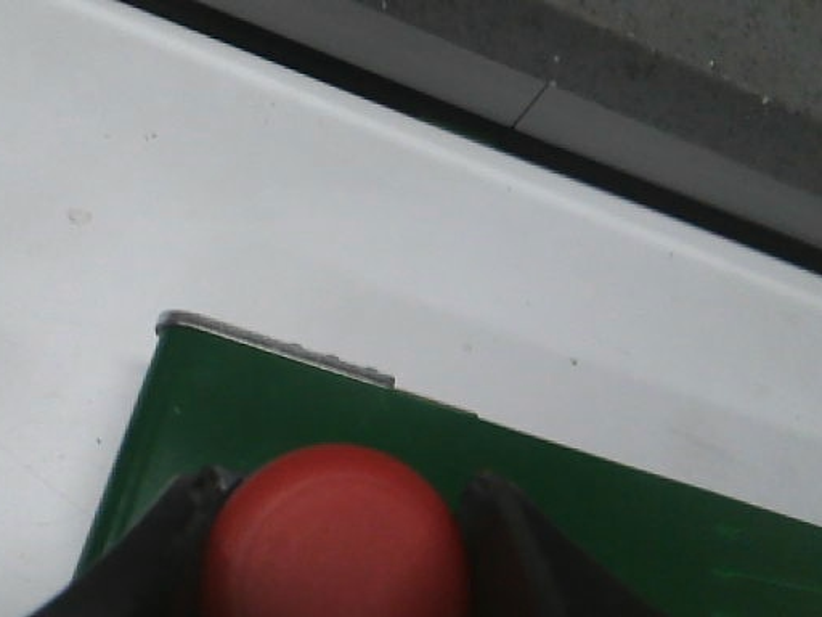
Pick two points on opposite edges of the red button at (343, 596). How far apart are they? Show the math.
Physical span ≈ 3.5 cm
Endpoints: (203, 596), (467, 596)
Apparent span = 467 − 203 = 264 px
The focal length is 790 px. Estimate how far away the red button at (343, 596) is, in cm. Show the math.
Distance = focal length × physical span / apparent span = 790 × 3.5 / 264 = 10.5 cm
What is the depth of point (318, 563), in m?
0.103
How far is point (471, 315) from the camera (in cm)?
36.6
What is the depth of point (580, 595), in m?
0.086
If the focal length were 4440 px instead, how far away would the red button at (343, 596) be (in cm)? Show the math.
Distance = focal length × physical span / apparent span = 4440 × 3.5 / 264 = 58.9 cm
